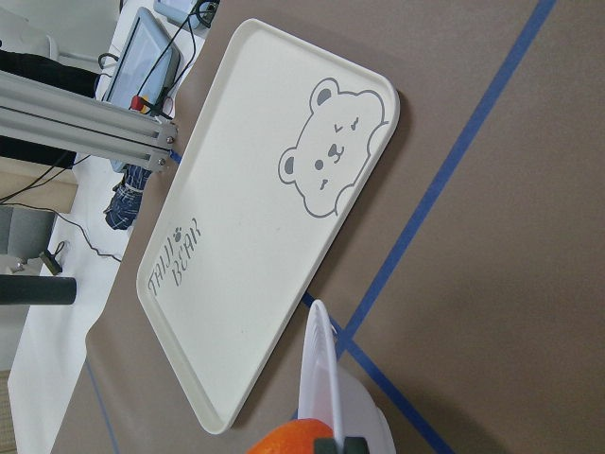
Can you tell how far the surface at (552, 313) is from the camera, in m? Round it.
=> ~0.24m
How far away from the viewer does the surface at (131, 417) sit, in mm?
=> ~578mm
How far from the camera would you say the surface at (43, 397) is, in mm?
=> ~1178mm
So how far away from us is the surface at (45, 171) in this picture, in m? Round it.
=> ~1.15m
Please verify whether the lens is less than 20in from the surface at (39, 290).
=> No
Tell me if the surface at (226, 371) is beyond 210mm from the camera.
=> Yes
